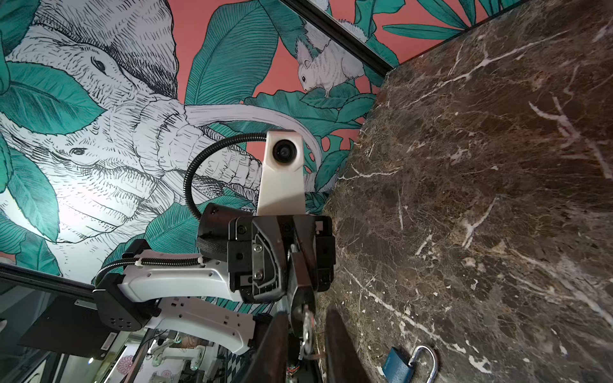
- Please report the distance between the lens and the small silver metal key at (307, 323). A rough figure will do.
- 4 inches
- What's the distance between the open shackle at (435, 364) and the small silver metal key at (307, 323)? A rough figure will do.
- 10 inches
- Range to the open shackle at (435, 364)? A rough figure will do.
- 10 inches
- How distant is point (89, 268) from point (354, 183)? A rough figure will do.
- 34 inches
